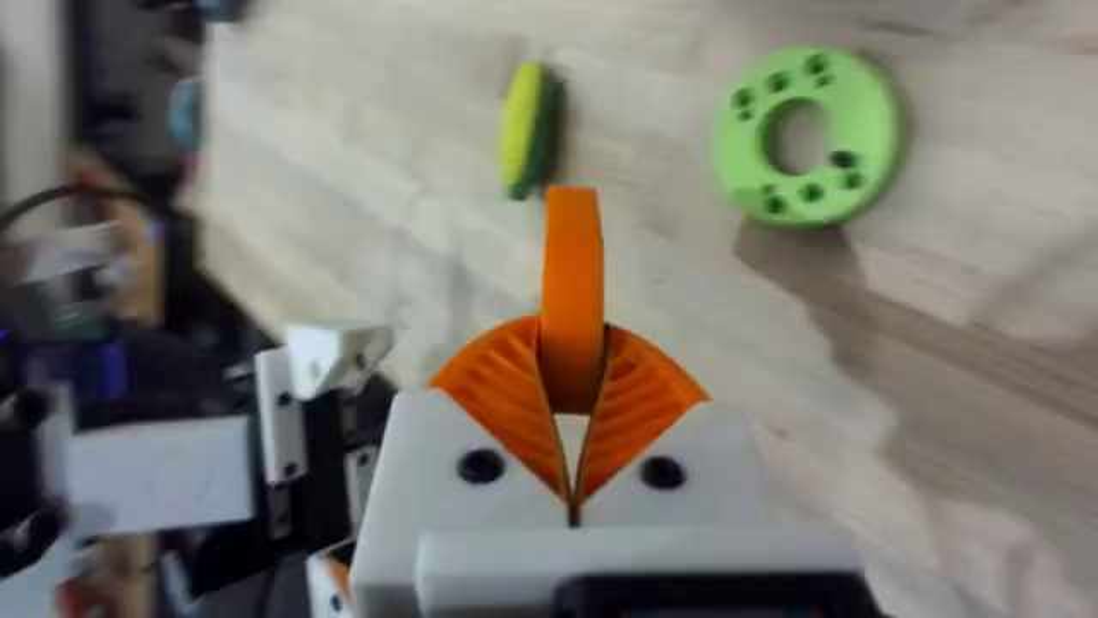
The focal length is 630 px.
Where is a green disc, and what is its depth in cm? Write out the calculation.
Pixel: (820, 76)
Edge pixels: (714, 136), (899, 136)
Size in the image = 899 - 714 = 185 px
Real size ≈ 8.8 cm
Distance from the camera = focal length × real size / size in the image = 630 × 8.8 / 185 = 30.0 cm
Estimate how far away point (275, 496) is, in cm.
35.2
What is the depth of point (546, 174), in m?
0.44
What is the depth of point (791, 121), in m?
0.33
